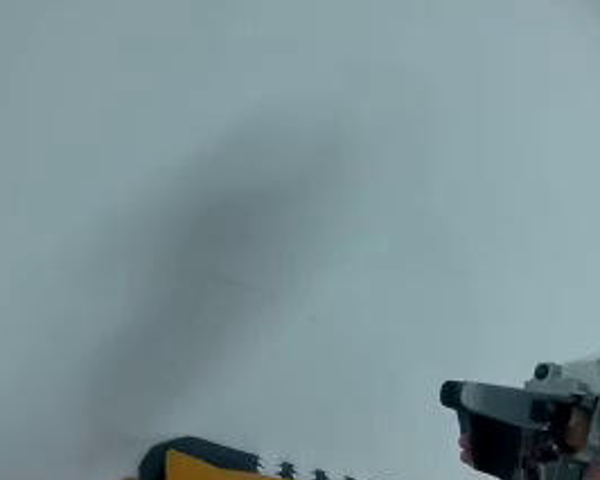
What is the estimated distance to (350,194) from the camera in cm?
61.1

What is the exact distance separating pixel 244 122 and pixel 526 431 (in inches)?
23.08

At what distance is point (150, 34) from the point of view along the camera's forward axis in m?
0.56

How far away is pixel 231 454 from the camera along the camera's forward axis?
0.52 m

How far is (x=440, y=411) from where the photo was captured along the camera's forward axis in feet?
2.00

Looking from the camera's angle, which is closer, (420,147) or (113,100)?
(113,100)

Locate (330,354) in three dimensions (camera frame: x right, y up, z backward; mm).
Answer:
(53, -204, -580)

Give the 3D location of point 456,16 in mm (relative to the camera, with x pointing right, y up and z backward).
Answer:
(334, 523, -693)

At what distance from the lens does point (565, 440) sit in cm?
21.1

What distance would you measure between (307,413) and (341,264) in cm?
28.1

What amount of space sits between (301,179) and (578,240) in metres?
0.73

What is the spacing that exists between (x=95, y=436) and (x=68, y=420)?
0.06 metres

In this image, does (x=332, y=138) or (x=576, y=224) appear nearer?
(x=332, y=138)

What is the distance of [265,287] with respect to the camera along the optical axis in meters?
0.57

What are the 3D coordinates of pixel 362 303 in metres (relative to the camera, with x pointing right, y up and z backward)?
(0.111, -0.112, -0.598)

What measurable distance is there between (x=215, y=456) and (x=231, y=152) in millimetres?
516

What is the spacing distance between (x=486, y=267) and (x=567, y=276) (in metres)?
0.29

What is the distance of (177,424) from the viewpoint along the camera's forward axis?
0.52 meters

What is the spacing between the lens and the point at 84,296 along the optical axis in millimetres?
515

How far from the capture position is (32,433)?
0.47 meters
